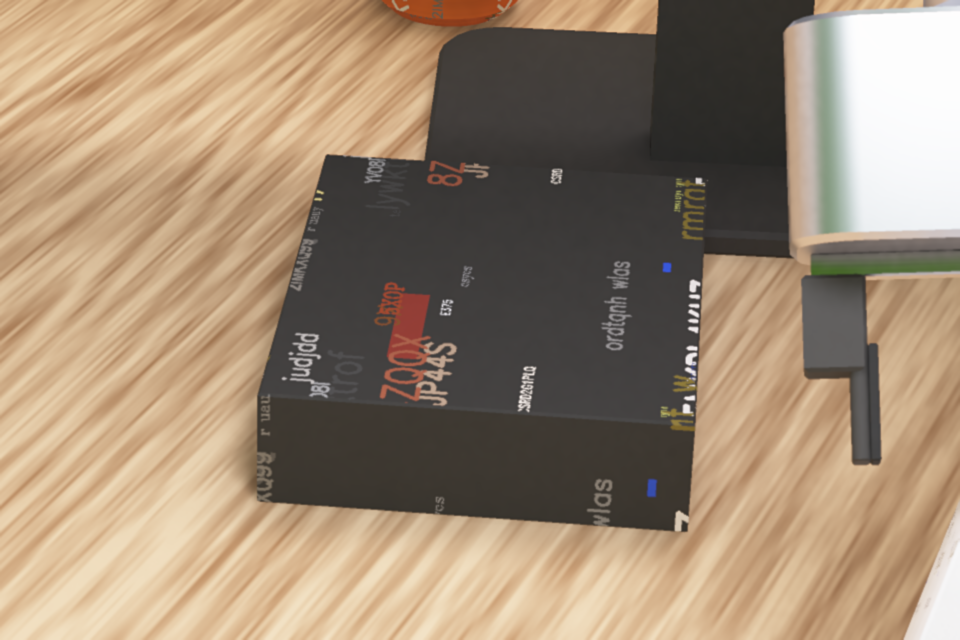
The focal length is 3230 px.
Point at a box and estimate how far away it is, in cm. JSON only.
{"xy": [489, 345], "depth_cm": 100.0}
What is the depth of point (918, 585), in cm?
96.0
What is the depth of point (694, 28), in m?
1.16
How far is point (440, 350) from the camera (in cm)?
99.6
